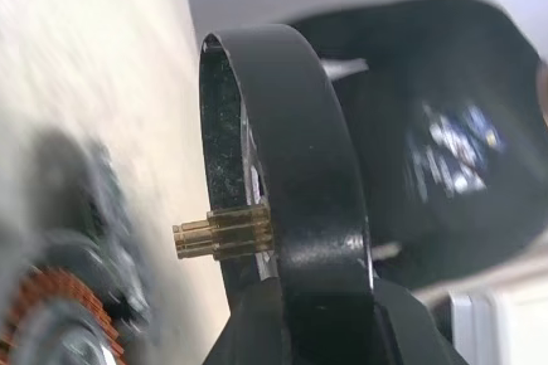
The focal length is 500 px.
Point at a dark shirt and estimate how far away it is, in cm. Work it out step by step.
Location: (455, 145)
Edge pixels: (403, 3), (492, 265)
Apparent size = sqrt((492 - 403)^2 + (265 - 3)^2) = 277 px
Actual size: about 50.1 cm
Depth = focal length * actual size / apparent size = 500 * 50.1 / 277 = 90.4 cm
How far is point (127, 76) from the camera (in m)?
0.326
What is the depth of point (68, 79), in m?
0.231
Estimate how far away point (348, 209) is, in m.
0.073
